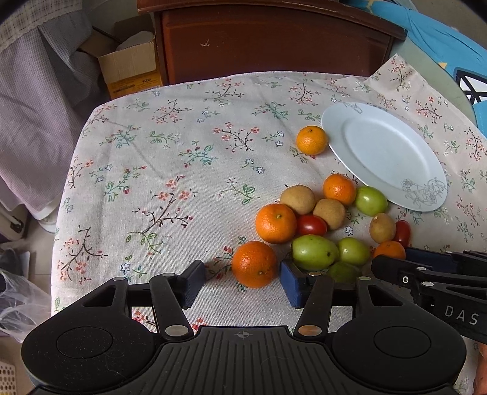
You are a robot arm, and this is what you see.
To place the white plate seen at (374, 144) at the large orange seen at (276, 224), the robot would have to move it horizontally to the left in the image.
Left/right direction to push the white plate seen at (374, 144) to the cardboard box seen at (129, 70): left.
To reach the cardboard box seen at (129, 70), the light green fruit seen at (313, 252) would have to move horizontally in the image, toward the left.
